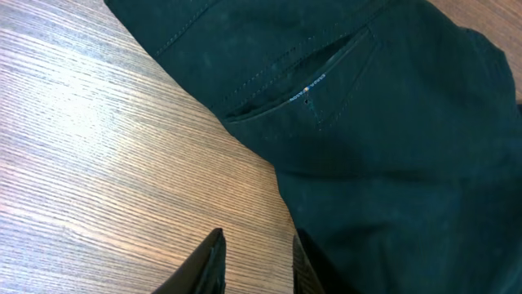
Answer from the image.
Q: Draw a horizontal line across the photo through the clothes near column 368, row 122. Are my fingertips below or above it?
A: The fingertips appear below the clothes near column 368, row 122 in the photo.
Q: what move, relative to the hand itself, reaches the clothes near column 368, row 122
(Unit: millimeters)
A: 68 millimeters right, 13 millimeters up and 85 millimeters forward to reach the clothes near column 368, row 122.
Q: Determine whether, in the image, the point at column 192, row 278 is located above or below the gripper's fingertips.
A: In the image, the point at column 192, row 278 is below the gripper's fingertips.
